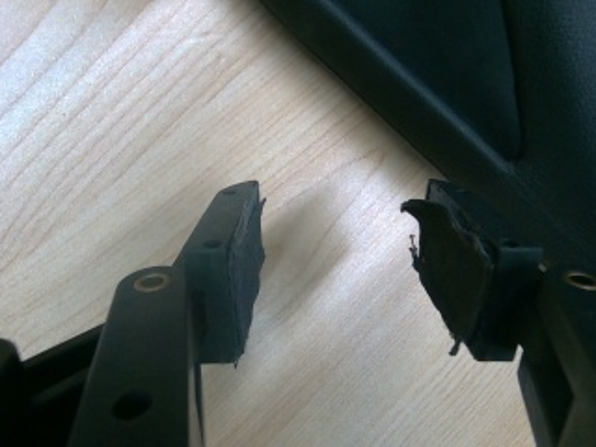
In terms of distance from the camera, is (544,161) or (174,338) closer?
(174,338)

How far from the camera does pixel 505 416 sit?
150 mm

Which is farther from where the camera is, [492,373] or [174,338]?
[492,373]

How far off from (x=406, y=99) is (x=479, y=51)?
0.04 m

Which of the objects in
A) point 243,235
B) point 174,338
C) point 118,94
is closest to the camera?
point 174,338

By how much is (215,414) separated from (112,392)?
0.275ft

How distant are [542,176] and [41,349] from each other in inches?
6.15

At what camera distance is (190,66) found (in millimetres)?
125

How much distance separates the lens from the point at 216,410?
12.7cm

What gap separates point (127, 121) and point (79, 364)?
7.5cm

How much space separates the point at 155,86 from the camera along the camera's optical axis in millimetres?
123

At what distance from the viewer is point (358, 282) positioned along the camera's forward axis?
13.7cm

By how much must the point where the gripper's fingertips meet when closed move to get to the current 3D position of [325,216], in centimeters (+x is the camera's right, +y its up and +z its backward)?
(0.0, -0.2, -2.7)

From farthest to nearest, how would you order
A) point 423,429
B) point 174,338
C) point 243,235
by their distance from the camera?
point 423,429, point 243,235, point 174,338

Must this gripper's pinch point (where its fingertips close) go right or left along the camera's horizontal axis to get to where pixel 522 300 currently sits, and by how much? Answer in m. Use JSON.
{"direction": "right", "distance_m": 0.035}

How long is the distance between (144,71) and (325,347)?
0.10 meters

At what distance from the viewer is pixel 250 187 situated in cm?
11.1

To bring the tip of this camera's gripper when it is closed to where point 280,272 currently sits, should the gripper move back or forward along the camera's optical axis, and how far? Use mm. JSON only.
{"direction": "forward", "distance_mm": 24}

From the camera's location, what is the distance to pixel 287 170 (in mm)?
131

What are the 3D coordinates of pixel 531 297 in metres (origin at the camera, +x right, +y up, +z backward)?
(0.046, -0.014, -0.077)

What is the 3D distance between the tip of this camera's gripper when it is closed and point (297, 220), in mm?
27

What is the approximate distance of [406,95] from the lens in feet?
0.41

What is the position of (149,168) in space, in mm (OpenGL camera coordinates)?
(-44, 16, -123)

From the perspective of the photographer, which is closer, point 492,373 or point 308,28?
point 308,28

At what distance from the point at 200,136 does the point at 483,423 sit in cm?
14.4

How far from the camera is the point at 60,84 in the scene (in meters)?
0.12

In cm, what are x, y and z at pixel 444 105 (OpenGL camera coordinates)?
(4.7, 3.8, -12.6)
